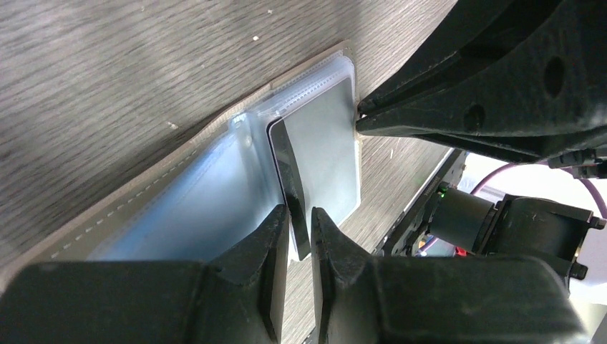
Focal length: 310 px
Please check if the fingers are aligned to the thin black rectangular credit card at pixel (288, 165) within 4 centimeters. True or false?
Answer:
true
